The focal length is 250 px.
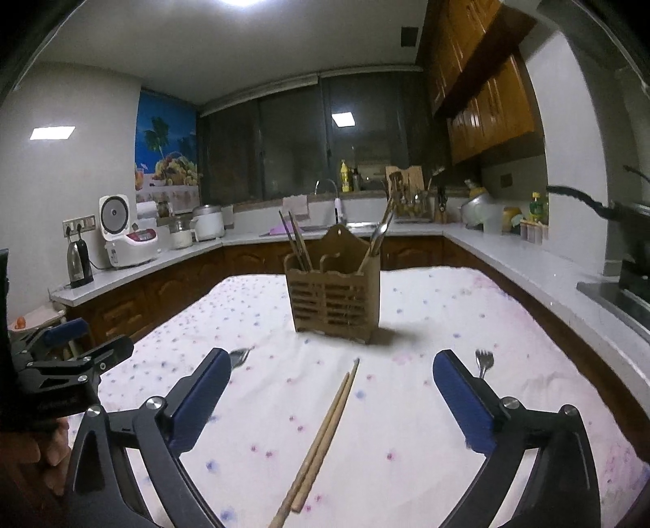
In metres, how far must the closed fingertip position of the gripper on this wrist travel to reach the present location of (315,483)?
0.14

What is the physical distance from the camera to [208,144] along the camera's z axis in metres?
2.12

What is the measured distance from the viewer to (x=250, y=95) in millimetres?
1858

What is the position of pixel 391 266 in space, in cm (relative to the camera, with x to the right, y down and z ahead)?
(35.4, -7.4, 141.2)

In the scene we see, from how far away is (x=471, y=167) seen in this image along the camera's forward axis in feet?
5.55

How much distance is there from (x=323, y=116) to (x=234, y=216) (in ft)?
3.95

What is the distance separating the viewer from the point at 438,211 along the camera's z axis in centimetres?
159.5

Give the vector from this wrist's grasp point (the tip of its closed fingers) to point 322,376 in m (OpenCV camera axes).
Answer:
(-0.011, 0.093, 0.189)

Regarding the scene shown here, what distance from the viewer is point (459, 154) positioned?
4.825 ft

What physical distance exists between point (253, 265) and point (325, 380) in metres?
1.40

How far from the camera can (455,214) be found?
1.68 m

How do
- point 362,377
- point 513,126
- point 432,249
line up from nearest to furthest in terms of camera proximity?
point 362,377 → point 513,126 → point 432,249

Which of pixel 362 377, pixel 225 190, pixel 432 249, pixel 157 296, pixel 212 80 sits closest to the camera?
pixel 362 377

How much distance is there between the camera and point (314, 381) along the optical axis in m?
0.31

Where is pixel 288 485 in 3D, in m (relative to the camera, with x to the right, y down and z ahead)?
(-0.036, 0.179, 0.161)

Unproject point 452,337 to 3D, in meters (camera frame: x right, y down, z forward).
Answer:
(0.200, 0.095, 0.366)

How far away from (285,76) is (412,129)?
1.25m

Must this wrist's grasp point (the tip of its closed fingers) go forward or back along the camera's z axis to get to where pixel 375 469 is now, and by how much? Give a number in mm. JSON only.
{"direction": "forward", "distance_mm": 44}

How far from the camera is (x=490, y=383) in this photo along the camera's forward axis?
0.25m

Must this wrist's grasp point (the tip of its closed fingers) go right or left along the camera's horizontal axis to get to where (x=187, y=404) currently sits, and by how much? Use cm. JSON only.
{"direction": "left", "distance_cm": 5.0}

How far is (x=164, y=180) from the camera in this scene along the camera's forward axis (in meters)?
1.72

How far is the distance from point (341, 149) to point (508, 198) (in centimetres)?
137.7

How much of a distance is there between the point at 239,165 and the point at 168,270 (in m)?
1.45

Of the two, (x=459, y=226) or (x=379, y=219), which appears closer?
(x=459, y=226)

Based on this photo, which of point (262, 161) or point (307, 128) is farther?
point (262, 161)

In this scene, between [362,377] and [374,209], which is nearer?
[362,377]

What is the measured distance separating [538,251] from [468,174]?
1345mm
